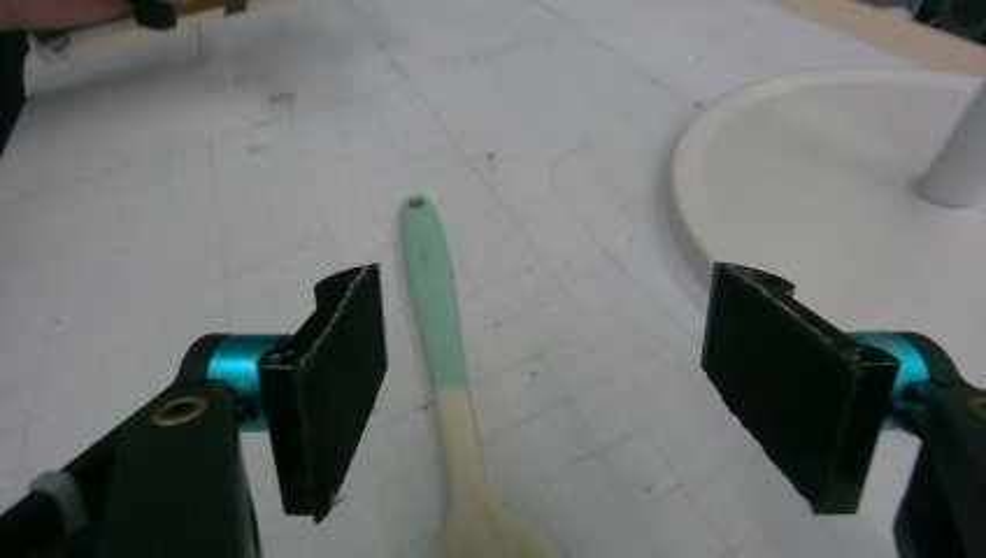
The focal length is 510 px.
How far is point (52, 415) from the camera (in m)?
0.179
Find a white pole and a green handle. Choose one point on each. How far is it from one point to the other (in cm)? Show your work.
White pole: at (954, 182), depth ≈ 18.8 cm
Green handle: at (422, 235), depth ≈ 22.0 cm
Offset in the image plane ≈ 20.4 cm
Depth offset = 22.0 − 18.8 = 3.2 cm
Distance = √(offset in the image plane² + depth offset²) = √(20.4² + 3.2²) = 20.6 cm
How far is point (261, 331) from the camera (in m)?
0.196
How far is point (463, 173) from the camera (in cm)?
25.3
